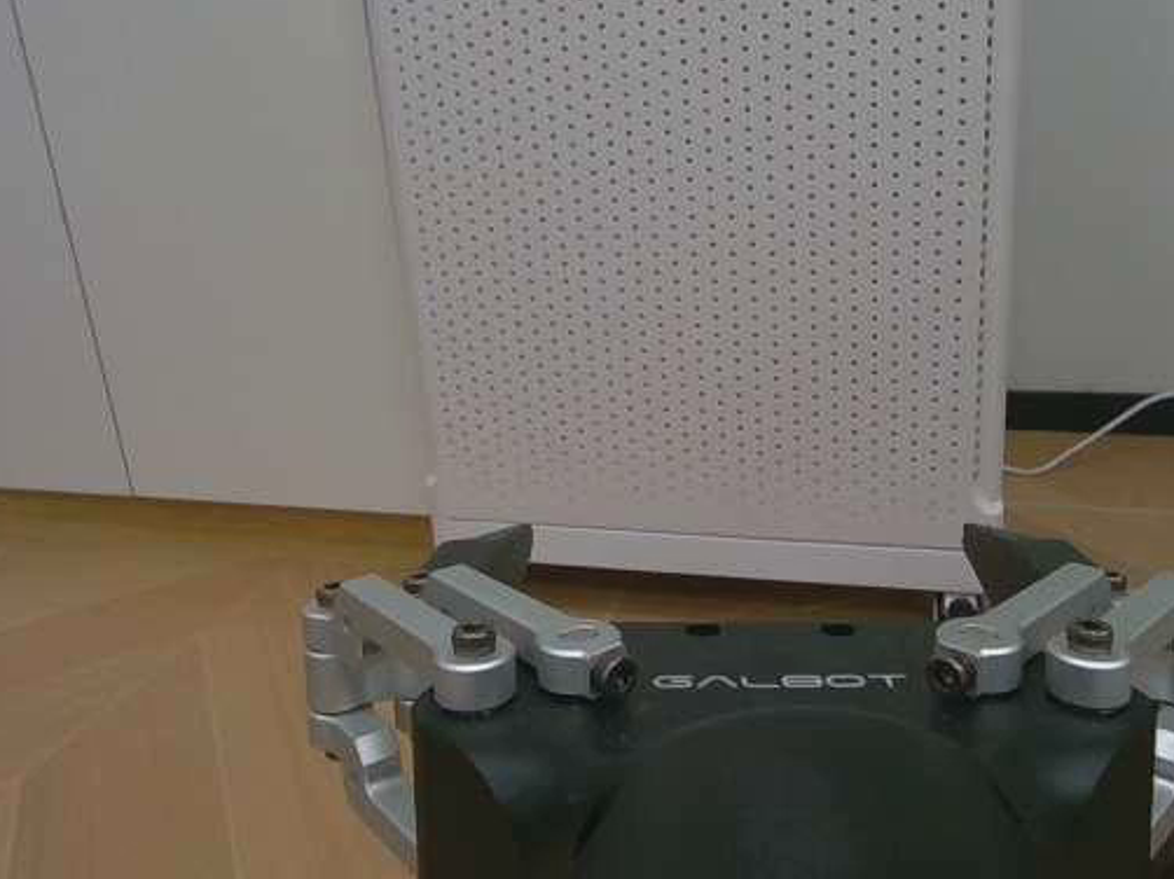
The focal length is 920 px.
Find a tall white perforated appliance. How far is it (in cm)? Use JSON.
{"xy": [695, 3], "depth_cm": 71.7}
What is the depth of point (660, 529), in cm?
85.5
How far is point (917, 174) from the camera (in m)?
0.72
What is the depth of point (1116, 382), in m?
1.25
